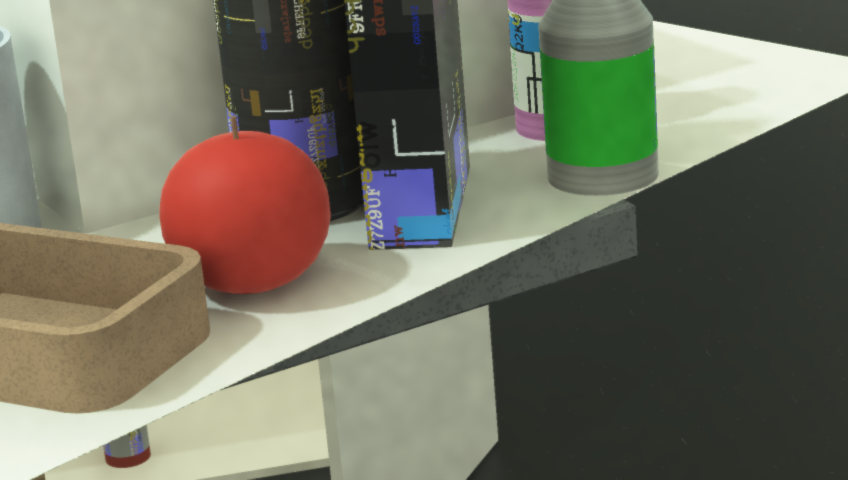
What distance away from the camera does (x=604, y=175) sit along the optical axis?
3.198 ft

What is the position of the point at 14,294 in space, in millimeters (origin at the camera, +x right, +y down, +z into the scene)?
(-186, 25, 914)

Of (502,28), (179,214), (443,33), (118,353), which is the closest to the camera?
(118,353)

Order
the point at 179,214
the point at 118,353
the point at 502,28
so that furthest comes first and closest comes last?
1. the point at 502,28
2. the point at 179,214
3. the point at 118,353

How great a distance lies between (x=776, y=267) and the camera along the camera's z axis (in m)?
2.912

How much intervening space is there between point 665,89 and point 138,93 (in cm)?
30.8

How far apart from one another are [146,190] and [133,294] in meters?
0.126

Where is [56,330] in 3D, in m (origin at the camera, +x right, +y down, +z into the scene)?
(-0.145, 0.036, 0.795)

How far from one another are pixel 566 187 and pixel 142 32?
0.219m

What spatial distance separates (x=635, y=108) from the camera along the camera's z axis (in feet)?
3.172

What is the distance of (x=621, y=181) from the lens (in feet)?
3.205

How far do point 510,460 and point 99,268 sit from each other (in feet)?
5.234

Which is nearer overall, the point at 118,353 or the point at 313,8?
the point at 118,353

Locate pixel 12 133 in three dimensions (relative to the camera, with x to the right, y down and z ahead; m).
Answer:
(-0.195, -0.051, 0.955)

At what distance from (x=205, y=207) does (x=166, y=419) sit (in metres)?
1.761

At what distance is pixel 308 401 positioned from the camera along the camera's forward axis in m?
2.606

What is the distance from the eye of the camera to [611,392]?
8.485 ft

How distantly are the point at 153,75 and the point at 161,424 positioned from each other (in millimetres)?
1641

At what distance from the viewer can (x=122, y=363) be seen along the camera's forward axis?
2.642 feet

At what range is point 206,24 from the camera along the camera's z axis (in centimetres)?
98.8

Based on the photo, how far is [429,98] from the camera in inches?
35.66

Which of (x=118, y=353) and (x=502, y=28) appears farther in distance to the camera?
(x=502, y=28)
